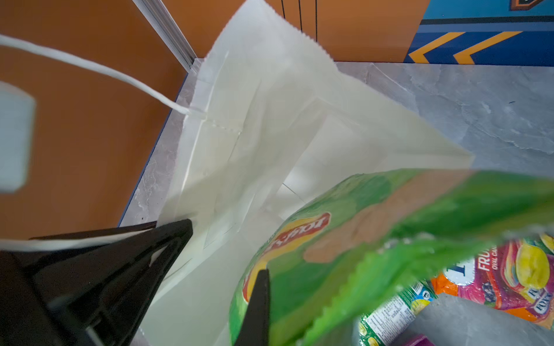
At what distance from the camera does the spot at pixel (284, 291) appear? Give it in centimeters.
7.8 centimeters

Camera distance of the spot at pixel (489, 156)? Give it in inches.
14.3 inches

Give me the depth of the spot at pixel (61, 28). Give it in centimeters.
34.6 centimeters

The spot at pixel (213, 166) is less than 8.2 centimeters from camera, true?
no

